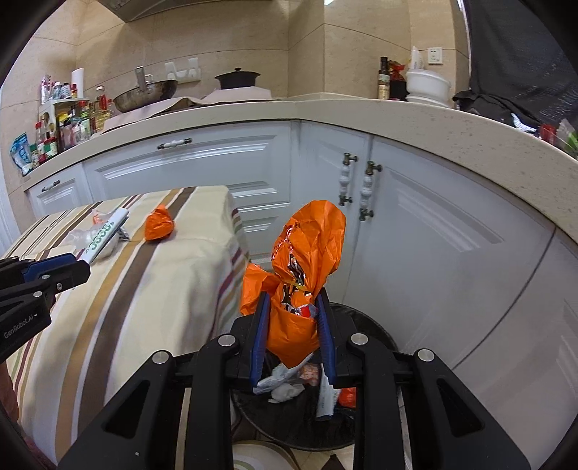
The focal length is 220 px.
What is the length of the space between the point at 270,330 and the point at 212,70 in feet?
4.269

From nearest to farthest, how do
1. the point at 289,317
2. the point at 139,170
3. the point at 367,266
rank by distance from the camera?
the point at 289,317 → the point at 367,266 → the point at 139,170

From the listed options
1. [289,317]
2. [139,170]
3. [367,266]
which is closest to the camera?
[289,317]

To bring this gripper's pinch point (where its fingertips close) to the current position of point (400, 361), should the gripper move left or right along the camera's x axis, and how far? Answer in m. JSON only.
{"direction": "right", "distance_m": 0.040}

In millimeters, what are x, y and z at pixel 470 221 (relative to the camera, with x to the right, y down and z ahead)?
(216, -27, 203)

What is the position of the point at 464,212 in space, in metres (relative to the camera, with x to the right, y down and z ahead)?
(0.212, -0.038, 0.211)

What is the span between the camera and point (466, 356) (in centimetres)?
20.8

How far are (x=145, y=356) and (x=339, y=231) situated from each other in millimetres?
171

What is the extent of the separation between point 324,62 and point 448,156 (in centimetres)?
71.8

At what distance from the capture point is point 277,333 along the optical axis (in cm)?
10.5

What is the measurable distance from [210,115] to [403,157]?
56.4cm

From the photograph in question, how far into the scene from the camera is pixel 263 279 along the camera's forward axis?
0.129 meters

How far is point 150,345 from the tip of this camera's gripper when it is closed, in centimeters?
12.5

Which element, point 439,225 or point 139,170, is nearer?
point 439,225

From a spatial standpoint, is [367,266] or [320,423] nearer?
[320,423]

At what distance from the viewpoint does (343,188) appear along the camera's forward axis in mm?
443

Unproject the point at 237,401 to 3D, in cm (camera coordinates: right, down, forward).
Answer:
(-7.4, 21.7, 24.2)

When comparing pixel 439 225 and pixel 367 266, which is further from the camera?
pixel 367 266

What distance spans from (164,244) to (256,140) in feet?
1.780

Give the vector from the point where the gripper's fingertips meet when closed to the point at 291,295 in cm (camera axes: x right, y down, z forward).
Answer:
(-0.1, -1.0, -1.7)

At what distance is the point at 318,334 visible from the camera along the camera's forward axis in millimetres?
100

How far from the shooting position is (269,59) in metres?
0.914

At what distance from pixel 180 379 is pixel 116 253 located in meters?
0.270

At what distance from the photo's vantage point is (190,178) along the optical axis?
67.0 cm

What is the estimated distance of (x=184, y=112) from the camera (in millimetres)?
532

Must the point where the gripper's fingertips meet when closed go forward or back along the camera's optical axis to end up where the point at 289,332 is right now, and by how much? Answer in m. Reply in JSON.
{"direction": "back", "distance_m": 0.027}

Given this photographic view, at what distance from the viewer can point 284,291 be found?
11.6 cm
